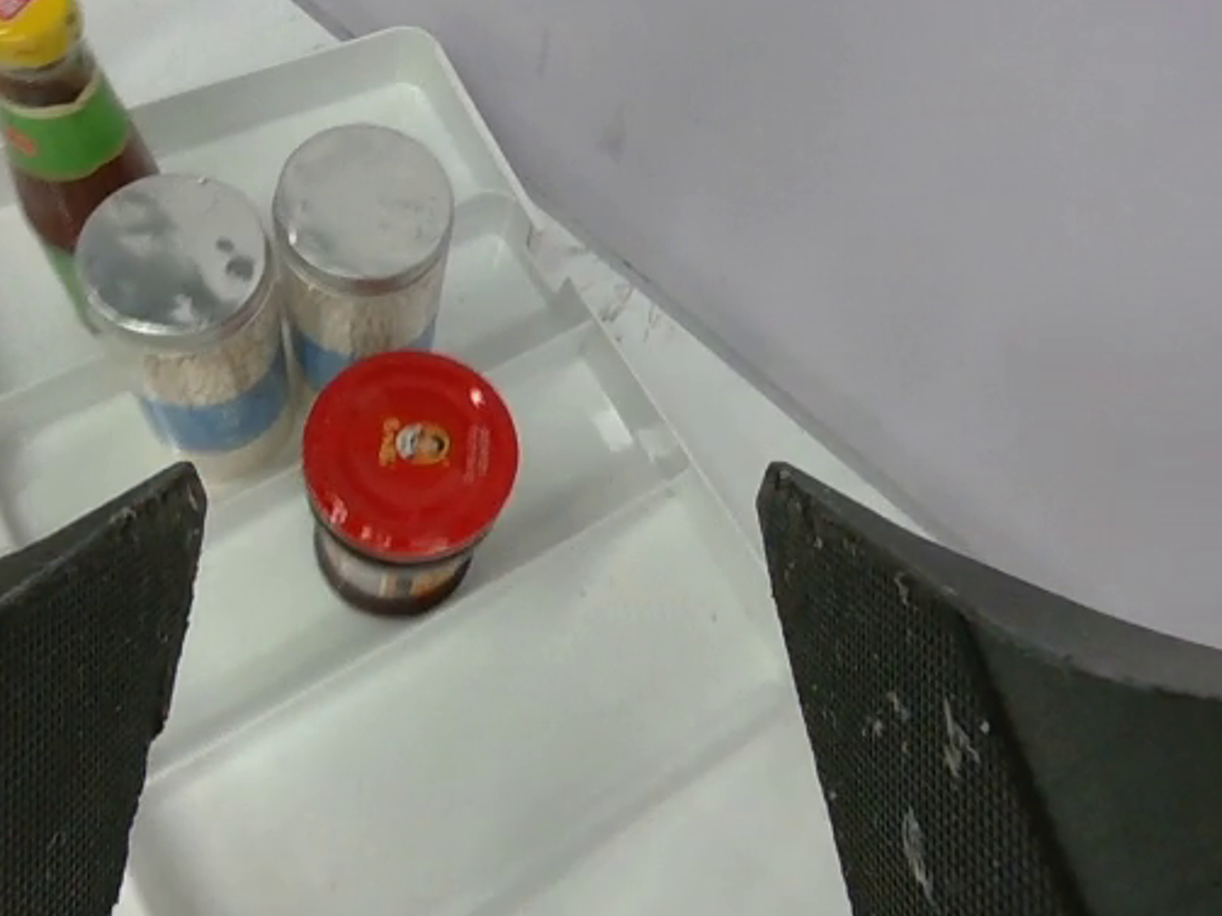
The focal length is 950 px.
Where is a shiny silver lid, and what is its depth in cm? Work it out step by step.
Position in the image: (171, 249)
Edge pixels: (76, 262), (268, 262)
Size in the image = 268 − 76 = 192 px
True size ≈ 5.7 cm
Depth = focal length × true size / size in the image = 950 × 5.7 / 192 = 28.2 cm
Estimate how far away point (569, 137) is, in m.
0.473
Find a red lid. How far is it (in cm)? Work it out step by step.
Position in the image: (409, 436)
Edge pixels: (304, 455), (518, 455)
Size in the image = 518 − 304 = 214 px
True size ≈ 6.5 cm
Depth = focal length × true size / size in the image = 950 × 6.5 / 214 = 28.9 cm
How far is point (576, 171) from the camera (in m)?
0.486
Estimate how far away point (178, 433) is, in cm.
36.0
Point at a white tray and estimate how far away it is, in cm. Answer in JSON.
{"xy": [360, 776], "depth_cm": 37.2}
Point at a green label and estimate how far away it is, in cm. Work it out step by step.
Position in the image: (59, 144)
Edge pixels: (5, 148), (127, 117)
Size in the image = √((127 − 5)² + (148 − 117)²) = 126 px
True size ≈ 4.0 cm
Depth = focal length × true size / size in the image = 950 × 4.0 / 126 = 30.2 cm
